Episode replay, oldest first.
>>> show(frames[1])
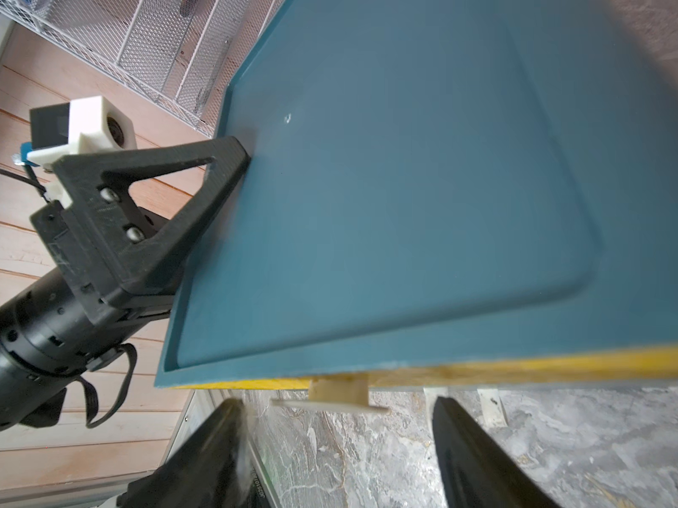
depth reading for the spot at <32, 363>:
150mm
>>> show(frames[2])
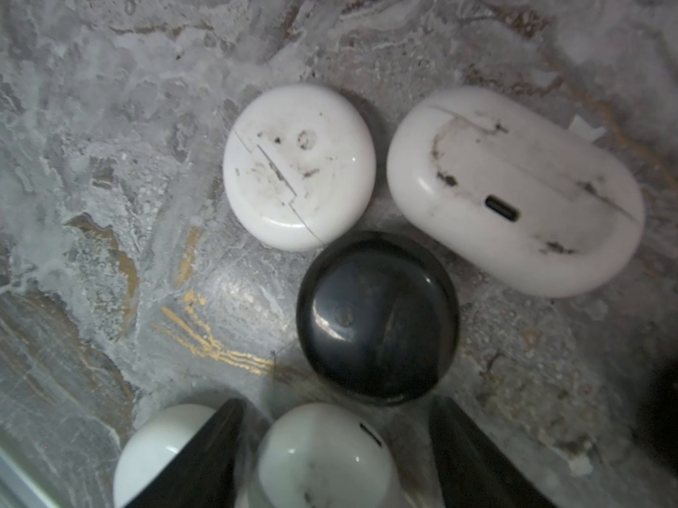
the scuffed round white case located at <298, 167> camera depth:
84mm
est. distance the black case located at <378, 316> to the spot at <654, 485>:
97mm
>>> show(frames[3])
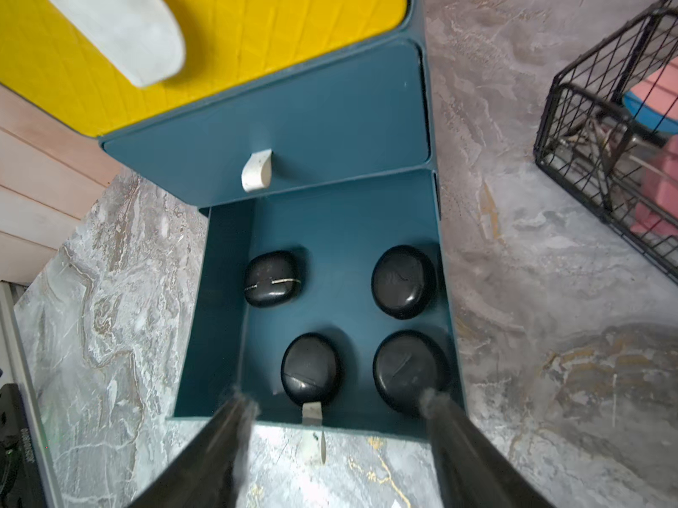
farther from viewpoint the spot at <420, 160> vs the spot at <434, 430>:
the spot at <420, 160>
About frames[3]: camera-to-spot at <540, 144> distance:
203mm
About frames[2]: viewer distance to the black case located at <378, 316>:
80mm
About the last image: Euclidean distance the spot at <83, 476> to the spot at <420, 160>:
405mm
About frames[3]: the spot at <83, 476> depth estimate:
280mm
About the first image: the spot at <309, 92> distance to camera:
126mm
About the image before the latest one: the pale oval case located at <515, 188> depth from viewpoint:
69mm
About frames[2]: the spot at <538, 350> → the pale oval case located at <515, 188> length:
53mm
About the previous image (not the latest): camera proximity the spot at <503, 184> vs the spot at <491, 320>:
the spot at <503, 184>
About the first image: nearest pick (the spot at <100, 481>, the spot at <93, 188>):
the spot at <93, 188>
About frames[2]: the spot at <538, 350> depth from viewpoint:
91mm
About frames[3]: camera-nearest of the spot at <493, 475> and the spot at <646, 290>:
the spot at <493, 475>
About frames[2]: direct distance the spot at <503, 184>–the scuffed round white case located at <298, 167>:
55mm
